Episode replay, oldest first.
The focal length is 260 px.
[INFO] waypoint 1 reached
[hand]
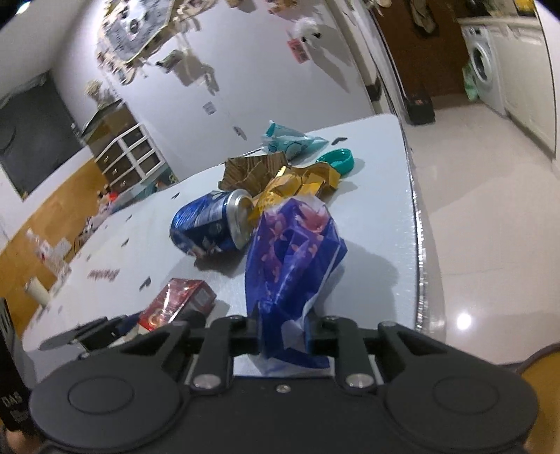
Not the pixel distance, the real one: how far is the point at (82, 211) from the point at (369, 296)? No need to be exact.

1.85 meters

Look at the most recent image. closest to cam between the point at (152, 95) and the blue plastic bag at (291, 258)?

the blue plastic bag at (291, 258)

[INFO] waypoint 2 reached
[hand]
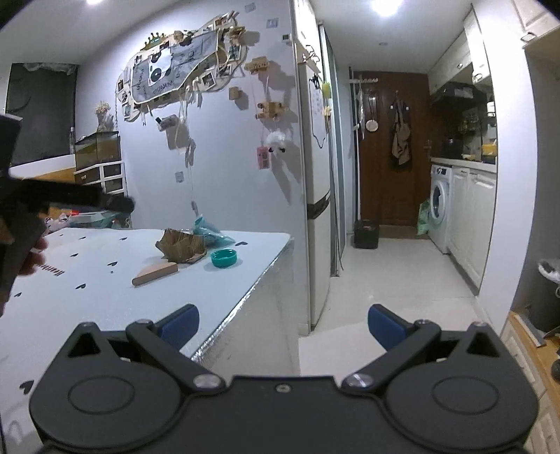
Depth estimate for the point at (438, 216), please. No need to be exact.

2.32 meters

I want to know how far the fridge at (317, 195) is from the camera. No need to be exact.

1.23 meters

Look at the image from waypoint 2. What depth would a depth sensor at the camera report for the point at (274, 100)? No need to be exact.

1.03 meters

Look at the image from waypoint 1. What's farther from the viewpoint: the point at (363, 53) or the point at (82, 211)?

the point at (82, 211)

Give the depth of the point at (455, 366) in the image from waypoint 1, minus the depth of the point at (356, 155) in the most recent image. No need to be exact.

-2.78 meters

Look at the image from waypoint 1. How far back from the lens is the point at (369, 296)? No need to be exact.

0.17 meters

